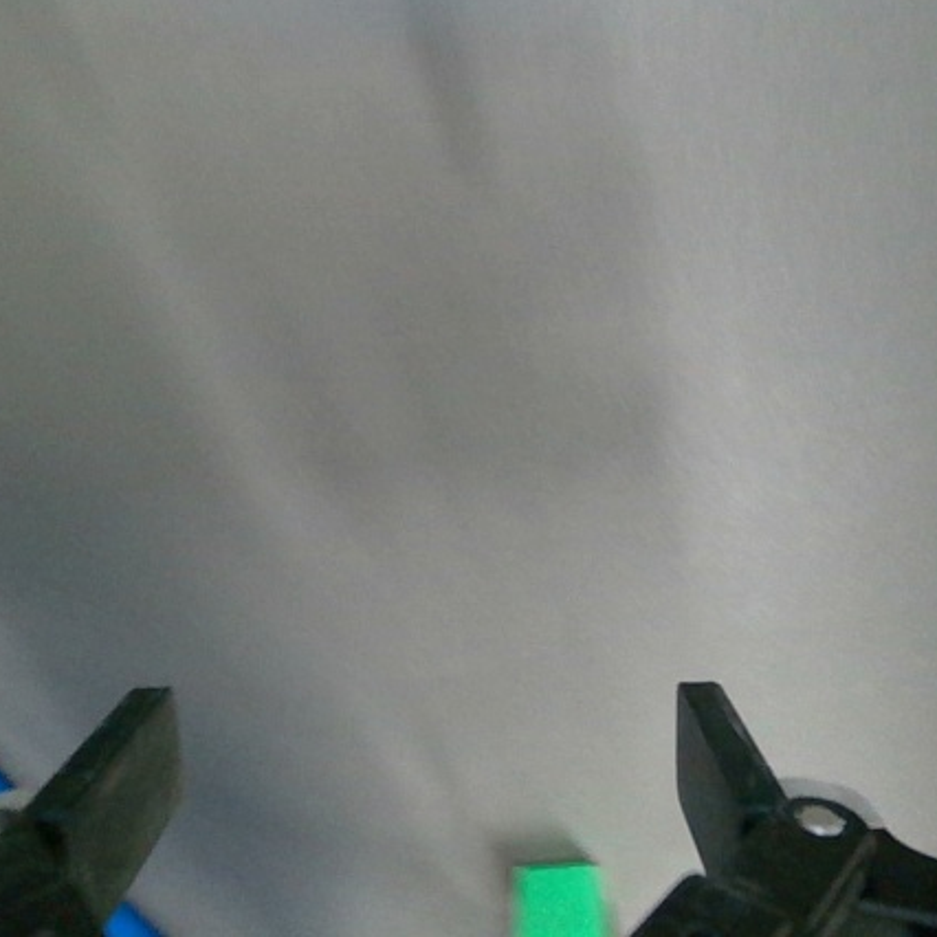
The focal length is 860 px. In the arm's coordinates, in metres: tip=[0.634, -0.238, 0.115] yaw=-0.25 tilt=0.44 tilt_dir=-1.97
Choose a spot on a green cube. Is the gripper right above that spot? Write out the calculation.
Green cube: at (559, 900)
Spot straight below the gripper: (475, 431)
Error right in the picture ≈ 0.032 m
Error up in the picture ≈ -0.227 m
Picture right, in the arm's axes = (cos(yaw), sin(yaw)) = (cos(-0.25), sin(-0.25)) = (0.969, -0.247)
Picture up, in the arm's axes = (-sin(yaw), cos(yaw)) = (0.247, 0.969)
Move = error right · picture right + error up · picture up = 0.032 · (0.969, -0.247) + (-0.227) · (0.247, 0.969) = (-0.025, -0.228) m
Target = tip + move = (0.634, -0.238) + (-0.025, -0.228) = (0.609, -0.466) m
Length of the move = √((-0.025)² + (-0.228)²) = 0.229 m
Lined up (within 0.02 m)? 0.229 ≥ 0.02, so no
